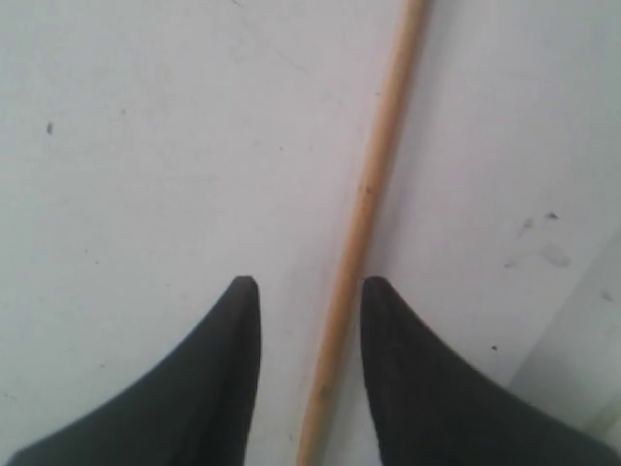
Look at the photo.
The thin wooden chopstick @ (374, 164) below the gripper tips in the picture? No.
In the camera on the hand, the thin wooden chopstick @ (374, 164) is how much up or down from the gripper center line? Jog 3.3 cm up.
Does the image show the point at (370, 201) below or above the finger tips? The point at (370, 201) appears above the finger tips in the image.
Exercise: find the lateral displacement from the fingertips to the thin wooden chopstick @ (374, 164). Estimate: 2.1 cm to the right.
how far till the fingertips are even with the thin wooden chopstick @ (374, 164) About 4.2 cm along the axis.
